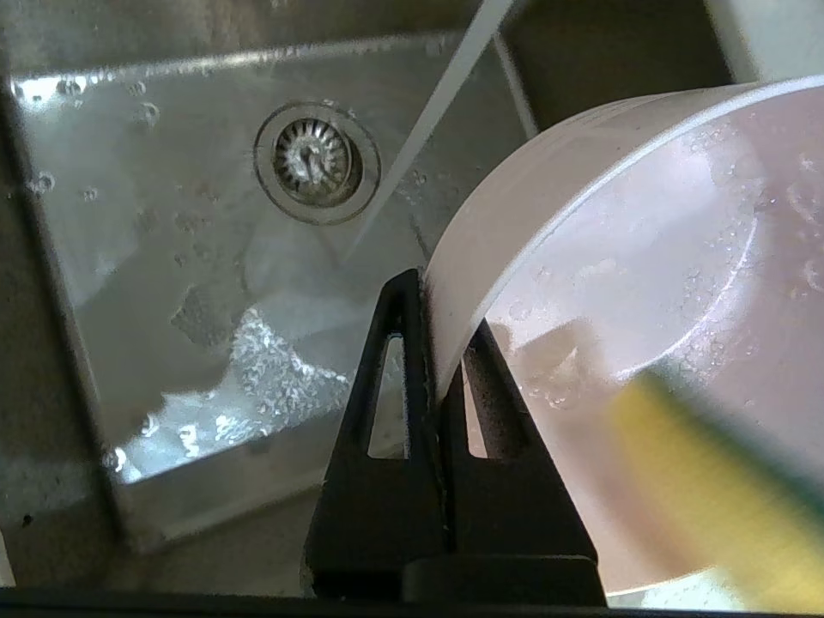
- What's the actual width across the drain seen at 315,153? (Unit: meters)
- 0.118 meters.
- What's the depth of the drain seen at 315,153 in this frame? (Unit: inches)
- 20.4 inches.
